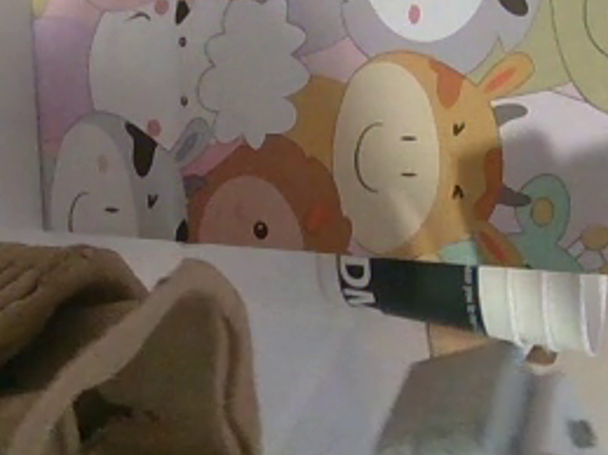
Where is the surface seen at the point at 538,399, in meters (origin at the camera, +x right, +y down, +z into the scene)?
(0.044, 0.032, 0.189)

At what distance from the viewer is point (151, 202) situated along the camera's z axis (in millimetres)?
297

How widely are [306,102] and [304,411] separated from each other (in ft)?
0.957

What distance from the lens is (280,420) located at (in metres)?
0.503

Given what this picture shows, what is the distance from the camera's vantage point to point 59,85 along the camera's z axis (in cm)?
30.4

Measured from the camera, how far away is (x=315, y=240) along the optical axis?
0.275 meters

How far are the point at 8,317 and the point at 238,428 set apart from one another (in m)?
0.077

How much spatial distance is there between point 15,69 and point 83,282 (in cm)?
10.8

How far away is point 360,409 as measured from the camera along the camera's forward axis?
607mm

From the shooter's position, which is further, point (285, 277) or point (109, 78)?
point (285, 277)

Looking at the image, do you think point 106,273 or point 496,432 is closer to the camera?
point 496,432

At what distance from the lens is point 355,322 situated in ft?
1.943

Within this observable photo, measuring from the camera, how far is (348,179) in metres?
0.267

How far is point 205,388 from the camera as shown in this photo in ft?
0.804

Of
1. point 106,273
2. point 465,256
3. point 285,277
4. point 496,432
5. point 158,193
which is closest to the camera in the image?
point 496,432

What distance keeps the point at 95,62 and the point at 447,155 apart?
0.396 feet

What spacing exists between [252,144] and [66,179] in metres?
0.072

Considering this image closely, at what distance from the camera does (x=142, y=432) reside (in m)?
0.253

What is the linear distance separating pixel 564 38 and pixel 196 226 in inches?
4.83

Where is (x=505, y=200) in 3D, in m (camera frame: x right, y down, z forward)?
(0.051, -0.008, 0.249)

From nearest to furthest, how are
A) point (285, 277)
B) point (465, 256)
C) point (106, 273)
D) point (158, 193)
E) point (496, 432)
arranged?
point (496, 432) → point (106, 273) → point (465, 256) → point (158, 193) → point (285, 277)

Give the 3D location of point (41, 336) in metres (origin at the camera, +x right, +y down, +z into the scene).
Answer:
(-0.062, 0.026, 0.216)
